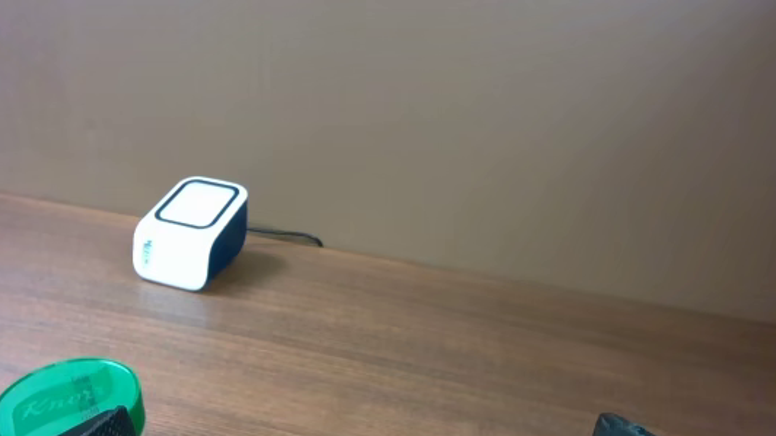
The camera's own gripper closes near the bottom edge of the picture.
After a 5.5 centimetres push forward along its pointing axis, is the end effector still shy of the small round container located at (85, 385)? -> Yes
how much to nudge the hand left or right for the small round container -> Left 14.1 centimetres
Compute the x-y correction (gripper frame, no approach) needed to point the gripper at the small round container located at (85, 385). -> Left 14.1 centimetres and down 8.6 centimetres
